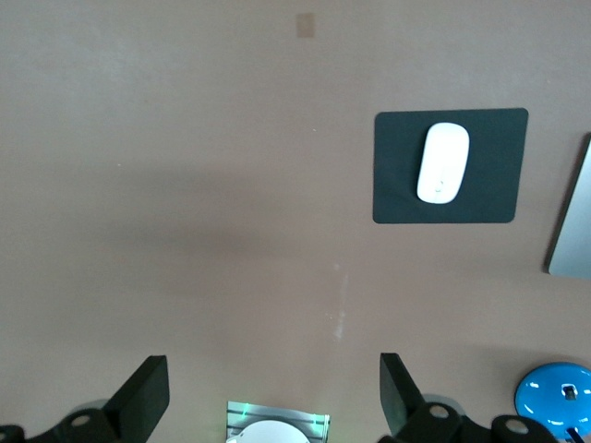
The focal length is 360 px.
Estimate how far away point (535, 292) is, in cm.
55.1
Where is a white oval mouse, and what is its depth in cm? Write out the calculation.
Location: (444, 161)
Edge pixels: (436, 203), (451, 123)
Span in the image = sqrt((451 - 436)**2 + (203 - 123)**2) = 81 px
Actual span ~ 11.2 cm
Distance from the camera = focal length * actual span / span in the image = 360 * 11.2 / 81 = 49.8 cm
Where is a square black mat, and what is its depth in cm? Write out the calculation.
Location: (488, 166)
Edge pixels: (373, 166), (521, 165)
Span in the image = sqrt((521 - 373)**2 + (166 - 165)**2) = 148 px
Actual span ~ 20.7 cm
Distance from the camera = focal length * actual span / span in the image = 360 * 20.7 / 148 = 50.4 cm
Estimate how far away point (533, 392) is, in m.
0.577
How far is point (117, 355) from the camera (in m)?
0.665
